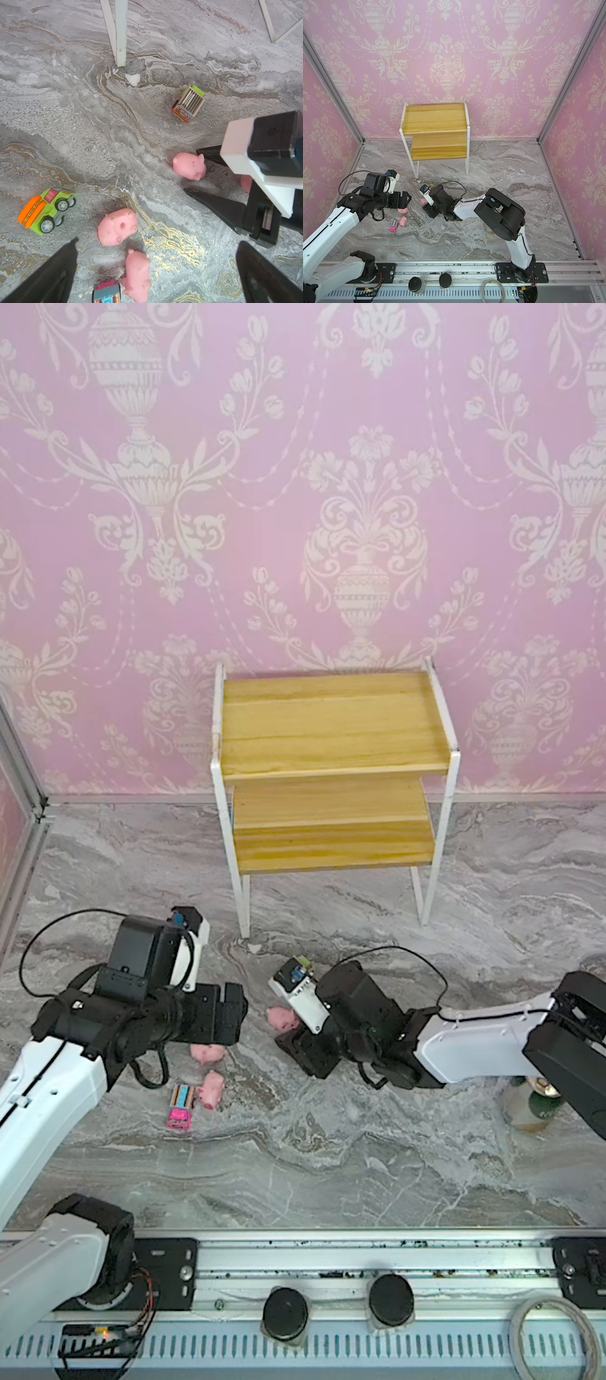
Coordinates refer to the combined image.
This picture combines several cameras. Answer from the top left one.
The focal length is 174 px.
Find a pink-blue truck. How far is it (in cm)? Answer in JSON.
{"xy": [107, 296], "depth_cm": 17.4}
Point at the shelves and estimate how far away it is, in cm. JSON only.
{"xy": [120, 31], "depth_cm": 18.3}
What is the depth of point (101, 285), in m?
0.192
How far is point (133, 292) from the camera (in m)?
0.181
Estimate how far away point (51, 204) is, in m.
0.177
